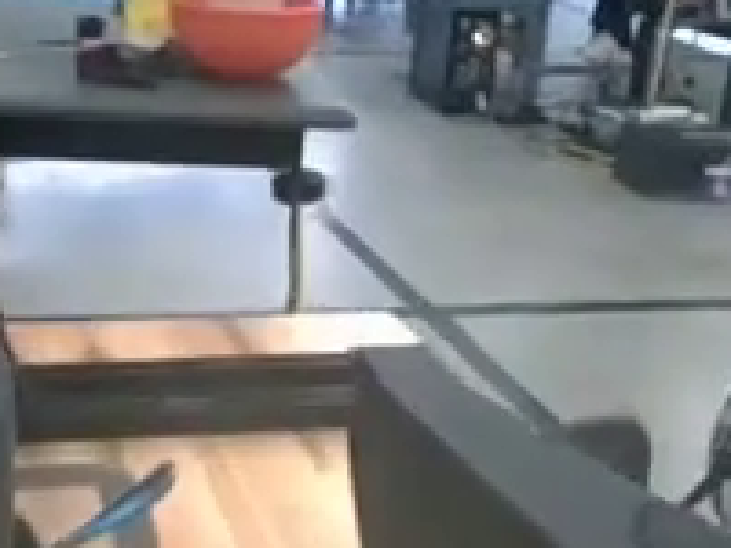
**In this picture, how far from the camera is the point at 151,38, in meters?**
Estimated at 1.141 m.

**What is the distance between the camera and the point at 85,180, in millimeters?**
Somewhere near 3845 mm.

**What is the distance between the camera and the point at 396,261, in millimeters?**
Roughly 3624 mm.

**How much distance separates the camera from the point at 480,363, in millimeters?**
The camera is 3040 mm from the point at 480,363.

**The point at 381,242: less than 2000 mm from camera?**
no

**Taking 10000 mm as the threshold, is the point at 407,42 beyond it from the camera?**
no

